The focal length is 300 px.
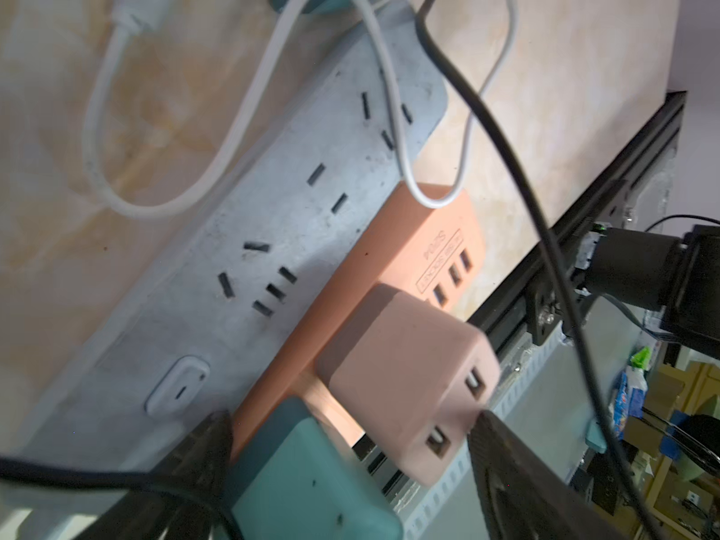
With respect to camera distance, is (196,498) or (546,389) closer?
(196,498)

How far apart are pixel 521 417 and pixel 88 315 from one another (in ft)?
1.244

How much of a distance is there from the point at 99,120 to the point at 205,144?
0.090ft

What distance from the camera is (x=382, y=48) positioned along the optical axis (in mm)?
95

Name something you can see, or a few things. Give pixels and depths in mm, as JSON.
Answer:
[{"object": "pink adapter", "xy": [404, 374], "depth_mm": 93}, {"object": "grey power strip", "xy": [283, 224], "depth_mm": 90}, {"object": "orange power strip", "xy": [419, 234], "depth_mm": 124}]

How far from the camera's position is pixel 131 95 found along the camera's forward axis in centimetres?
8.1

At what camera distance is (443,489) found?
260 millimetres

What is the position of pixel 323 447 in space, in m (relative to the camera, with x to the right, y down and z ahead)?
(-0.011, 0.048, 0.089)

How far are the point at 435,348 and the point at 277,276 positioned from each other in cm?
5.2

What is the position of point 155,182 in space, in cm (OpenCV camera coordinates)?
(-6.3, -2.5, 8.9)

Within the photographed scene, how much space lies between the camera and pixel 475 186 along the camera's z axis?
192 mm

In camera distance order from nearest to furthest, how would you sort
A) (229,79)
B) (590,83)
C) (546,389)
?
1. (229,79)
2. (590,83)
3. (546,389)

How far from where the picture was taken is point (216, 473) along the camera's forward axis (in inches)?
3.44

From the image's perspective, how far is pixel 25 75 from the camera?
6.8cm

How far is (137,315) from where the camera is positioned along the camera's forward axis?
2.85 inches

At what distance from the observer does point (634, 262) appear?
27.0cm

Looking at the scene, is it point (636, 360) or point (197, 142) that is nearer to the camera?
point (197, 142)

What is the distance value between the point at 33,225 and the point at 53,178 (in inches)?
0.50
